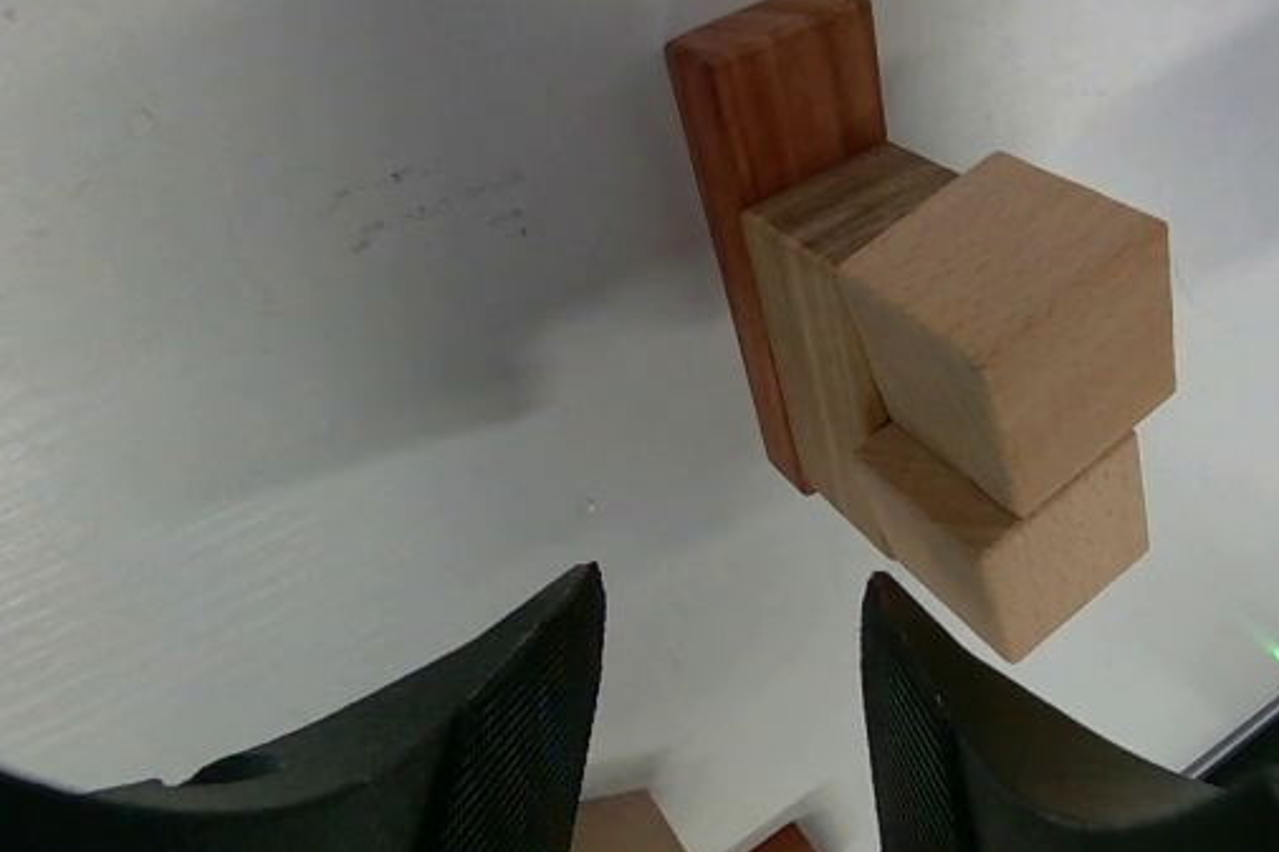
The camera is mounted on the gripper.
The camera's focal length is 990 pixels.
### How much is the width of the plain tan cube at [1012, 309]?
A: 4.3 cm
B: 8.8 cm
A

